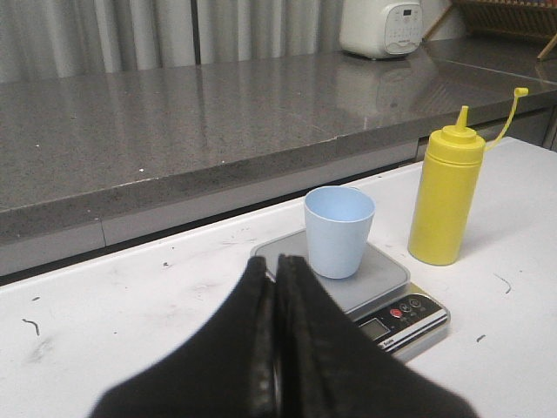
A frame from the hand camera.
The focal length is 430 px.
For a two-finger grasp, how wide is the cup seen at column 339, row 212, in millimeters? Around 64 mm across.
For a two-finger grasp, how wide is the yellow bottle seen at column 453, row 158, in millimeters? Around 62 mm across.
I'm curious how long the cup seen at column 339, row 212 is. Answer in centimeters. I'd say 10.1 cm.
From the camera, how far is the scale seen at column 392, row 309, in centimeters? Maybe 45.7 cm.
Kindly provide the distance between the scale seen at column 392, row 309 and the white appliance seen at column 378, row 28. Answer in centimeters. Looks like 95.2 cm.
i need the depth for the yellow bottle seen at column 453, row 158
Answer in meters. Its depth is about 0.495 m.
